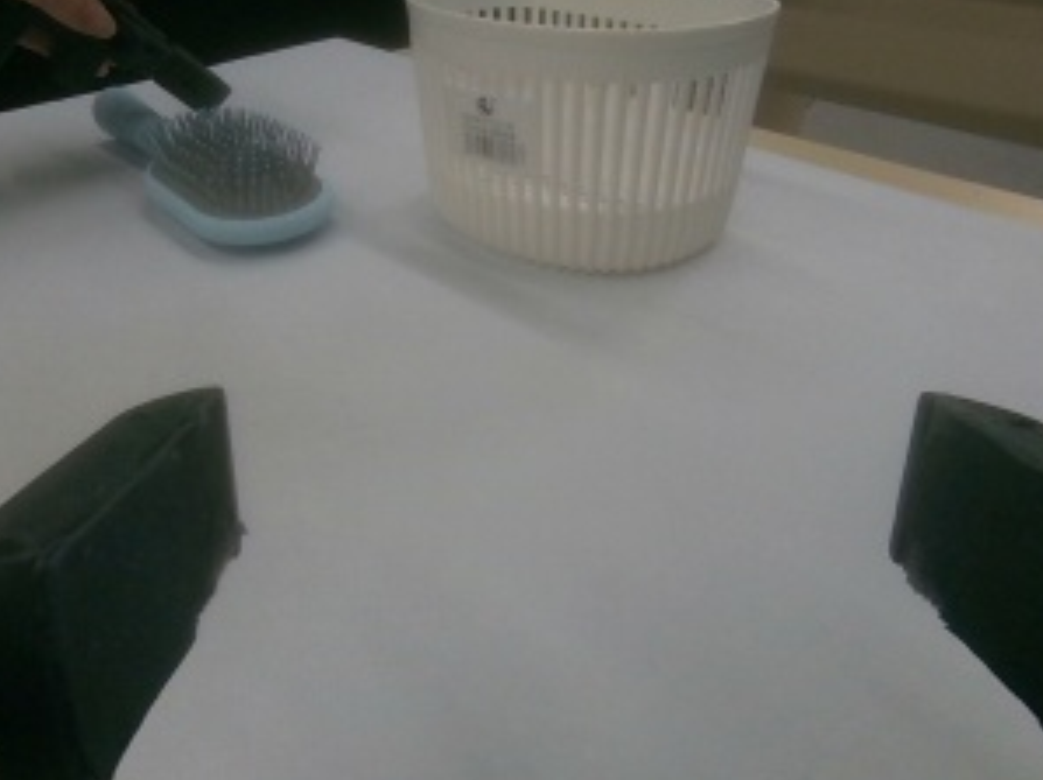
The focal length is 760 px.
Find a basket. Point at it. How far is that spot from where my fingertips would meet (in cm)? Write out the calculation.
Where the fingertips would meet: pixel (551, 428), depth ≈ 11.2 cm
Basket: pixel (589, 117), depth ≈ 28.8 cm
Ahead = object depth - fingertip depth = 28.8 - 11.2 = 17.6 cm
Right of the fingertips ≈ 2.9 cm
Down from the fingertips ≈ -10.5 cm
Total distance = sqrt(ahead^2 + right^2 + down^2) = sqrt(17.6^2 + 2.9^2 + (-10.5)^2) = 20.7 cm
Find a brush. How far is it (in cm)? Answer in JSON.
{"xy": [225, 176], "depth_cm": 35.4}
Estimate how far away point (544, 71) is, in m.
0.279
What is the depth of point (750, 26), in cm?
27.8
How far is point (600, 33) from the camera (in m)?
0.267
